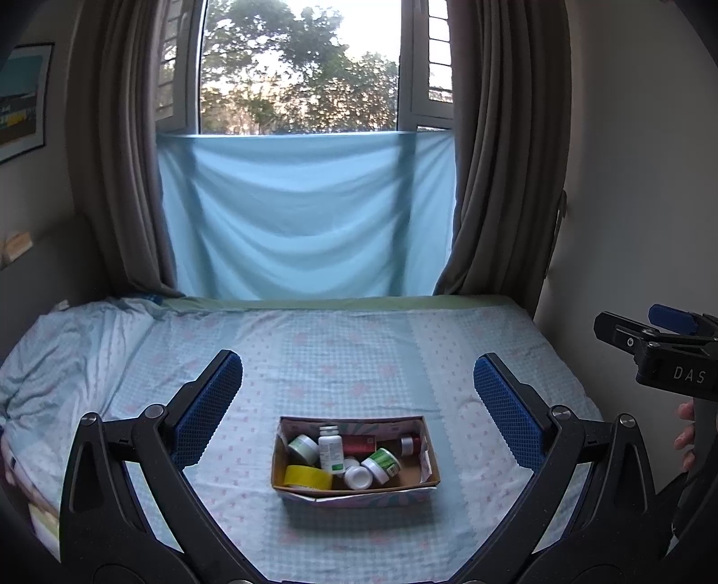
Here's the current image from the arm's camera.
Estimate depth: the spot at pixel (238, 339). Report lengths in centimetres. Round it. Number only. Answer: 82
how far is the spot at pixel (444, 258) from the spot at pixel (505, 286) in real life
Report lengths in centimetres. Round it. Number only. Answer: 31
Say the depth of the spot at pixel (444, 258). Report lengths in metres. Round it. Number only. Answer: 1.23
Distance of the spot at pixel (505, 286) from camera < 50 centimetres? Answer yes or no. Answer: no
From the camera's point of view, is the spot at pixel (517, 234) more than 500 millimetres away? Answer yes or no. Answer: yes
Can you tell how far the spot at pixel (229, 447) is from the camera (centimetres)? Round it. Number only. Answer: 50
